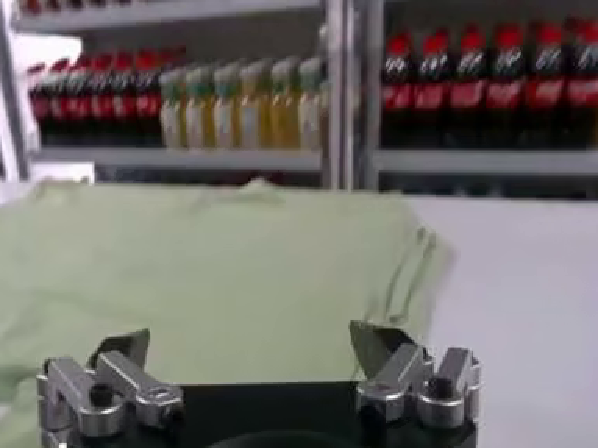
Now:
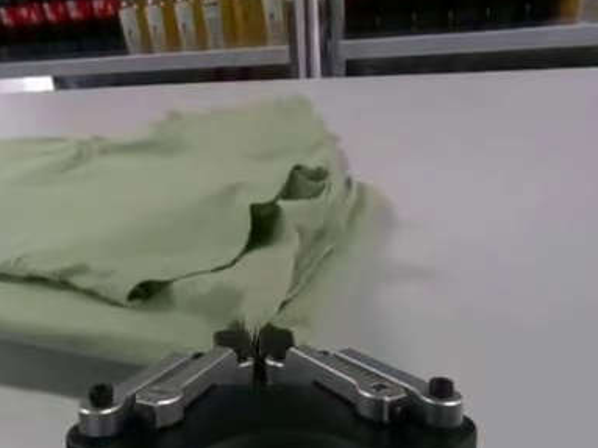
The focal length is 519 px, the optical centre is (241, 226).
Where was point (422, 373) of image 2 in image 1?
out of view
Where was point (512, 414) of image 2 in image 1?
out of view
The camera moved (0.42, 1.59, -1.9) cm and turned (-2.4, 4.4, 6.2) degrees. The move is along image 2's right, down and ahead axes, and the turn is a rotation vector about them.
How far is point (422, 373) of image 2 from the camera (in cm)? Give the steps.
In image 1: out of view, so can't triangulate
Depth by eye ~ 24.9 cm
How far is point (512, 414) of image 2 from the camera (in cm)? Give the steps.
In image 1: out of view, so can't triangulate
Depth by eye ~ 22.5 cm
